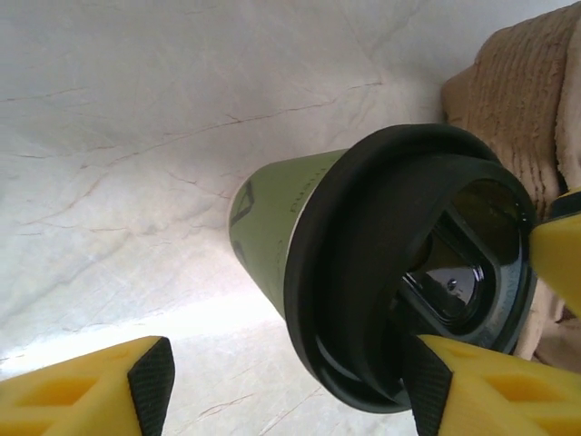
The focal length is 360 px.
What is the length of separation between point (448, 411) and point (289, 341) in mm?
156

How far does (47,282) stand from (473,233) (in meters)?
0.171

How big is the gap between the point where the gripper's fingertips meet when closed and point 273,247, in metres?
0.034

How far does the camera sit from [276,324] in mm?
214

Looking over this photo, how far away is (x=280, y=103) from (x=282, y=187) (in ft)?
0.276

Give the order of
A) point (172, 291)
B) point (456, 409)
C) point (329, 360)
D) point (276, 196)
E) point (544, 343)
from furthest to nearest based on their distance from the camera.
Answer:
point (544, 343) → point (172, 291) → point (276, 196) → point (329, 360) → point (456, 409)

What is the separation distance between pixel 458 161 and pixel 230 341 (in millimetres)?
160

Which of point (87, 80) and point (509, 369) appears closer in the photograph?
point (509, 369)

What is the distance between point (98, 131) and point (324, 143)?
0.388ft

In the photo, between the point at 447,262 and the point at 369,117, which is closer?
the point at 447,262

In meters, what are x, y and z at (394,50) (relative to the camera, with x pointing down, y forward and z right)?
(-0.106, 0.221, 0.068)

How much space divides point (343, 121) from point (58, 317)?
0.592ft

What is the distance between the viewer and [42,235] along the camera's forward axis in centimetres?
15.4

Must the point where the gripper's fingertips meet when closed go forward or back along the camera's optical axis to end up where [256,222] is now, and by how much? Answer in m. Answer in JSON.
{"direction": "forward", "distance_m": 0.046}

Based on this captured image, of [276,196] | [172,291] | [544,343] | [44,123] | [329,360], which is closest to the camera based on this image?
[329,360]

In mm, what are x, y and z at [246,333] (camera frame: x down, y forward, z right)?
(66, 206, -23)

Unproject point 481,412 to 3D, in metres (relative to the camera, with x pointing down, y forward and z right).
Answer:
(0.033, 0.059, 0.033)

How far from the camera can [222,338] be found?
0.656 feet

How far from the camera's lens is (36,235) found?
0.153 meters

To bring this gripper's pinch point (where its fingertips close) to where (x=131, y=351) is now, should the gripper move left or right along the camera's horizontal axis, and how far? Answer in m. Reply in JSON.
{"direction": "left", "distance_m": 0.035}

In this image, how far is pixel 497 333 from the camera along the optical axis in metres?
0.112

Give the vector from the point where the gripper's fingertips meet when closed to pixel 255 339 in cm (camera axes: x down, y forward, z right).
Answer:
(3.5, 11.7, -1.8)

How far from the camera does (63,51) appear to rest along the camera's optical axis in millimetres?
147

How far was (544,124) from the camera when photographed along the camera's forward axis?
0.161 meters

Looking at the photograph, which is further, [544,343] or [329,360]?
[544,343]

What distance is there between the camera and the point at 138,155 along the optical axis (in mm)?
166

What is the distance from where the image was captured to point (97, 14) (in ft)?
0.494
